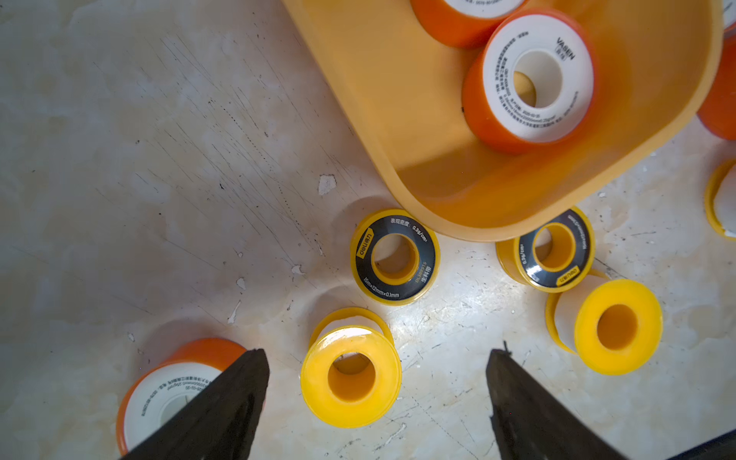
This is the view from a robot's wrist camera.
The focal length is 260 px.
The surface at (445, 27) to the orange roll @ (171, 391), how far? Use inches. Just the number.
9.6
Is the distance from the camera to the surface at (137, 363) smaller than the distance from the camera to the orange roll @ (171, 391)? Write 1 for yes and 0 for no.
0
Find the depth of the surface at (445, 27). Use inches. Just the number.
5.9
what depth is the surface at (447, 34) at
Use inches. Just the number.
6.1
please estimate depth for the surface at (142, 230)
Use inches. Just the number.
6.2
